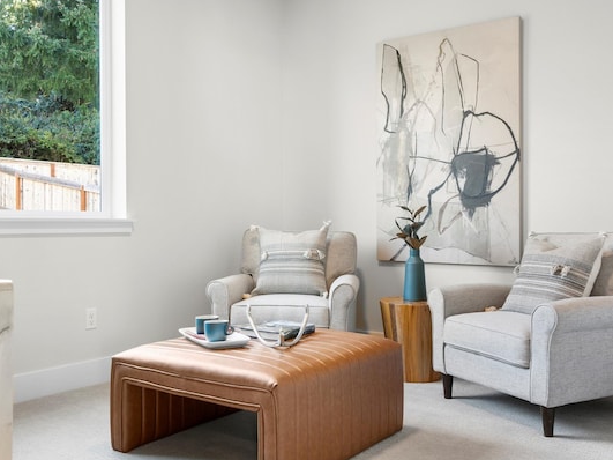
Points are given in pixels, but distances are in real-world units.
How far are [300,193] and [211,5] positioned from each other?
146 centimetres

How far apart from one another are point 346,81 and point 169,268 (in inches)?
71.7

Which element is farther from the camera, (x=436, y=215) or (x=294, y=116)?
(x=294, y=116)

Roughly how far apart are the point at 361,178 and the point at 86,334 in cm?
208

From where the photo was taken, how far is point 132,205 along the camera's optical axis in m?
3.85

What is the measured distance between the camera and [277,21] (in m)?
4.92

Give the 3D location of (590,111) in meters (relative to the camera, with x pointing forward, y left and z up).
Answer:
(3.59, -1.60, 0.67)

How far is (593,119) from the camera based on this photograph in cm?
358

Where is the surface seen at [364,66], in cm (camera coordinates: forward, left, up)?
(454, -41, 115)

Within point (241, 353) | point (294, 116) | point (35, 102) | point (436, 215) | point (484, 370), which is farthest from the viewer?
point (294, 116)

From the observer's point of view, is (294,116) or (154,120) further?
(294,116)

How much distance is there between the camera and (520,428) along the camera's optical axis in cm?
279

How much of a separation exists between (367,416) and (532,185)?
1.96 meters

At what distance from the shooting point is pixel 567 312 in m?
2.63

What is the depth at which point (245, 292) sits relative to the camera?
4009mm

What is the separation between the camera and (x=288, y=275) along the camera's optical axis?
399 centimetres

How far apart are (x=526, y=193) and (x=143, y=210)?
2.30 m

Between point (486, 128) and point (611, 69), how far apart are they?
760mm

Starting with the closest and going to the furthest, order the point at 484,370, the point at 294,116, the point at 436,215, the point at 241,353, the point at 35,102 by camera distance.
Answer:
the point at 241,353 < the point at 484,370 < the point at 35,102 < the point at 436,215 < the point at 294,116

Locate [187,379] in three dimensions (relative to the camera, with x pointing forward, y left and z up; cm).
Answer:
(233, 42, -53)

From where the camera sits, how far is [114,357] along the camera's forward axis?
2559mm

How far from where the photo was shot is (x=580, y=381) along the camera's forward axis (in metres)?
2.68
